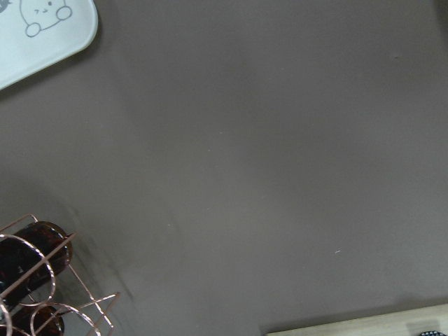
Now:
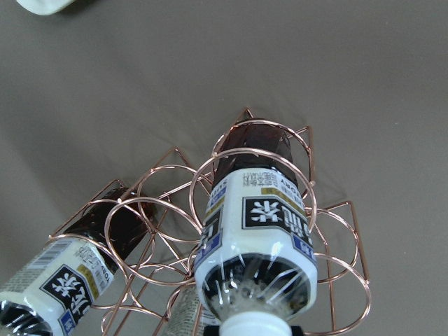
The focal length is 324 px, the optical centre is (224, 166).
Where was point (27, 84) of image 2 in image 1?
out of view
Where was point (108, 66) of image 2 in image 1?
out of view
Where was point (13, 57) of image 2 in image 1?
out of view
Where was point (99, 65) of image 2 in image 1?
out of view
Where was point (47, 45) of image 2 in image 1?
out of view
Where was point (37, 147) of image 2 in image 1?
out of view
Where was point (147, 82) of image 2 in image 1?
out of view
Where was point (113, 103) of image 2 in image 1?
out of view
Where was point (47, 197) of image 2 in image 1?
out of view
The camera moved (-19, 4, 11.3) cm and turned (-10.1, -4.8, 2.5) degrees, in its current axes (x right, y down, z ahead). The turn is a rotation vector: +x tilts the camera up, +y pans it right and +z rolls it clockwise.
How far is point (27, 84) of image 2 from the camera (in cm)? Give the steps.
Same point in image 1: out of view, so can't triangulate
Depth by eye ≈ 34.3 cm
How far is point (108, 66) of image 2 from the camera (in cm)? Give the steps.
Same point in image 1: out of view, so can't triangulate
Depth by eye ≈ 31.4 cm
